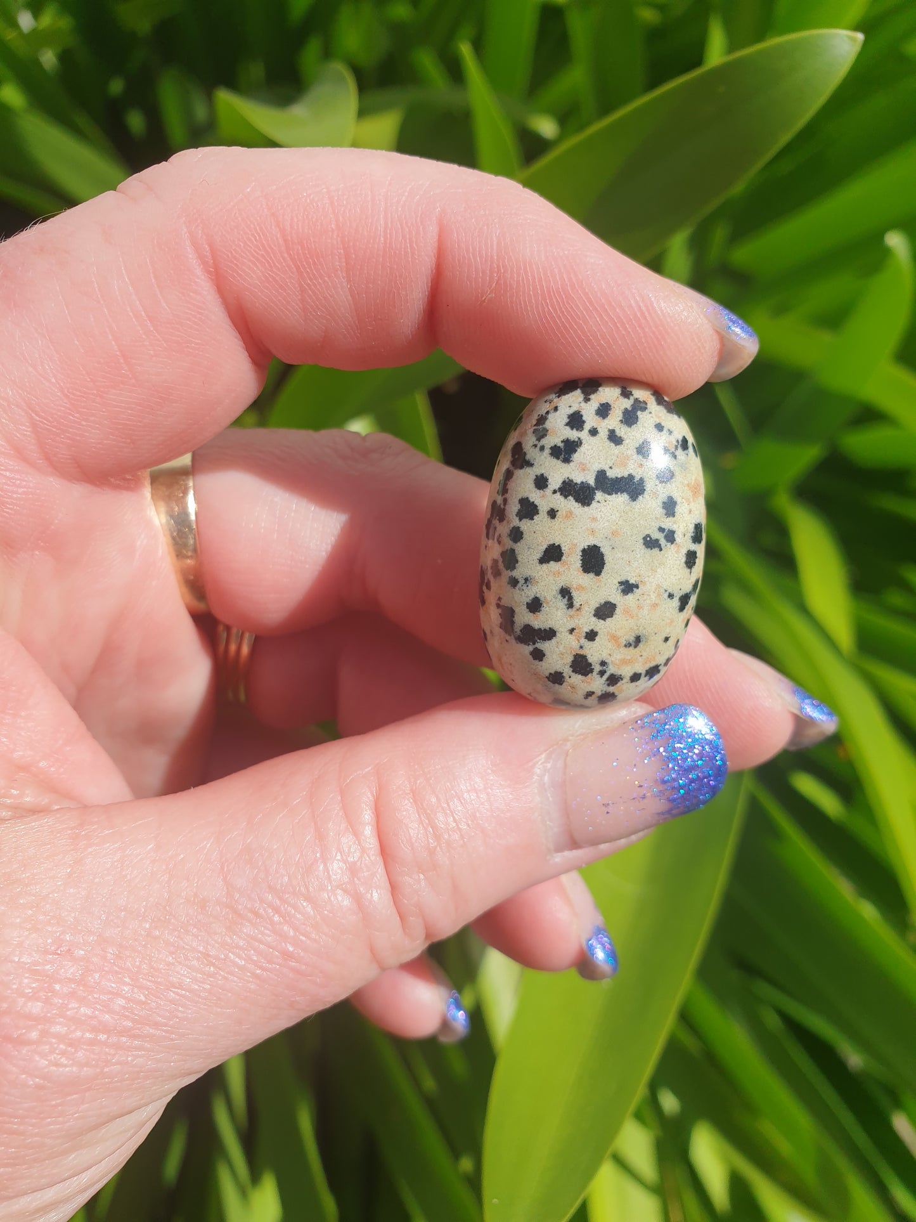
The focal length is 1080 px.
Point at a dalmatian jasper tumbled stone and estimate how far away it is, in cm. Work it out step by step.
Position in the image: (593, 544)
Edges: (568, 705), (615, 383)
Size in pixels = sqrt((615 - 568)^2 + (705 - 383)^2) = 325 px
Actual size: about 3.0 cm
Depth = focal length * actual size / size in pixels = 1080 * 3.0 / 325 = 10.0 cm
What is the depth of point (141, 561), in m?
0.123
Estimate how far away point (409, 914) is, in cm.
10.1
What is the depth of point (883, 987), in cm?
12.4
